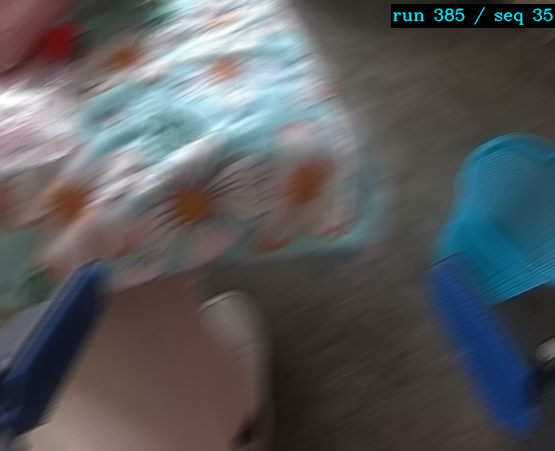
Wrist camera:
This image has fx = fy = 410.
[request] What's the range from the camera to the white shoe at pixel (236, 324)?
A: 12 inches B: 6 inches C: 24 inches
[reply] C
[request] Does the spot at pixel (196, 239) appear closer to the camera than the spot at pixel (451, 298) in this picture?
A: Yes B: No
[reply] B
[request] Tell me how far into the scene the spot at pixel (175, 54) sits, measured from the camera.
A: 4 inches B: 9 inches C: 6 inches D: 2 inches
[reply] B
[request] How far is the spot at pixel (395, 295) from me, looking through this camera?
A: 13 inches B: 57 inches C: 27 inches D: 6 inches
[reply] C
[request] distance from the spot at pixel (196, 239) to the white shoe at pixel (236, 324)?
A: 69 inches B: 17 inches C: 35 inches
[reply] B
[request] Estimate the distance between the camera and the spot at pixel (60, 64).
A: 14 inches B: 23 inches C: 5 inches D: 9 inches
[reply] D
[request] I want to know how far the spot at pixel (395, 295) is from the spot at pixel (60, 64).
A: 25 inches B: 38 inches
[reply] A
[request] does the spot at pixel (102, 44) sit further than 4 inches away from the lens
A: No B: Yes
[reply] B
